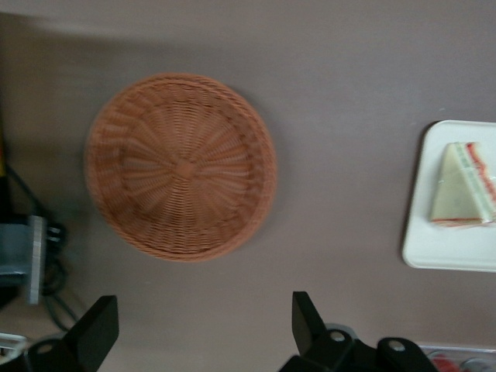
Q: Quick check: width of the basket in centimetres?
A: 29.3cm
